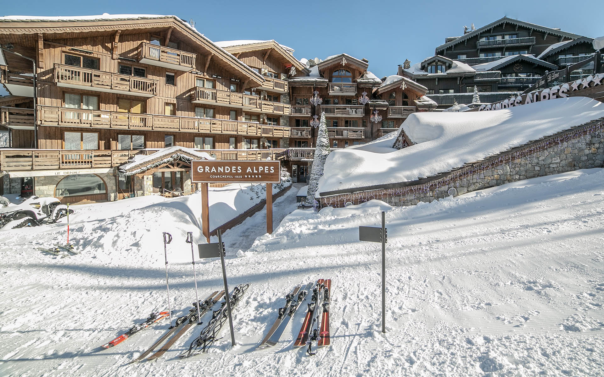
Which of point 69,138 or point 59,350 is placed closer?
point 59,350

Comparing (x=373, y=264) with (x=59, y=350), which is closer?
(x=59, y=350)

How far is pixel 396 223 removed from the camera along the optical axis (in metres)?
10.3

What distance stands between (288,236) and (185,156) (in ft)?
36.1

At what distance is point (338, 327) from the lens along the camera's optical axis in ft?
16.9

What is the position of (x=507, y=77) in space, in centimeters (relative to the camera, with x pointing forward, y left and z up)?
(4175, -3146, 1709)

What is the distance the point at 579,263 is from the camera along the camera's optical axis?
5.82 meters

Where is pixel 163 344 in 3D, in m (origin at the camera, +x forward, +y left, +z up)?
(5.10, 2.59, -2.92)

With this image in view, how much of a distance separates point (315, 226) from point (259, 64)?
25463 mm

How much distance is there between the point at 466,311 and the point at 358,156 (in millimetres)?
10922

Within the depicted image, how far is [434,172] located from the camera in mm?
12312

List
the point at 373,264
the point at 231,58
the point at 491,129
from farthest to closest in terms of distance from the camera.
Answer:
the point at 231,58
the point at 491,129
the point at 373,264

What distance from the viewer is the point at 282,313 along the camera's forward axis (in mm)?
5551

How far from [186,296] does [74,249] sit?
626cm

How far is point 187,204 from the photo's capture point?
14523 millimetres

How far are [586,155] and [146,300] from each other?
1778 cm

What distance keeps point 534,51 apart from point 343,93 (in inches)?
1471

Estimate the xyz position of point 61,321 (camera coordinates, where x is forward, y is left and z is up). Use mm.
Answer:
(6031, 5318, -2950)

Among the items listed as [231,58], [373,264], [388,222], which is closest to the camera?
[373,264]

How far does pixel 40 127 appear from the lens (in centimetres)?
1742

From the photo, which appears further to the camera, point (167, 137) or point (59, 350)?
point (167, 137)

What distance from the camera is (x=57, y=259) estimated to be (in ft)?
30.8

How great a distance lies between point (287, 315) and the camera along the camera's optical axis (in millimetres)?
5625
